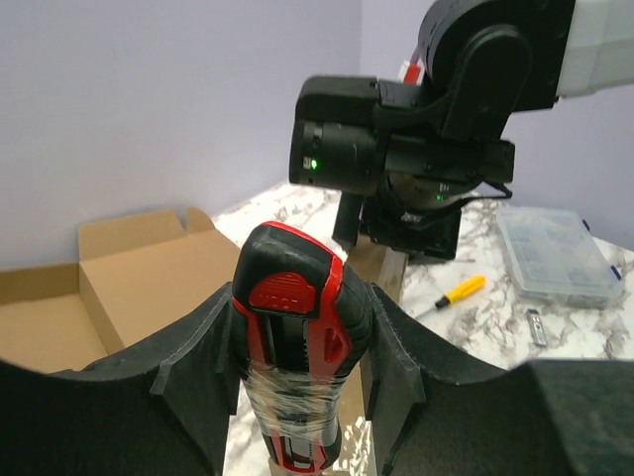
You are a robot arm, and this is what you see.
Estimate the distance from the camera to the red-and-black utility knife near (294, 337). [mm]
110
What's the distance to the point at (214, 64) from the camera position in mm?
665
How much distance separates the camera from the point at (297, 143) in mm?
240
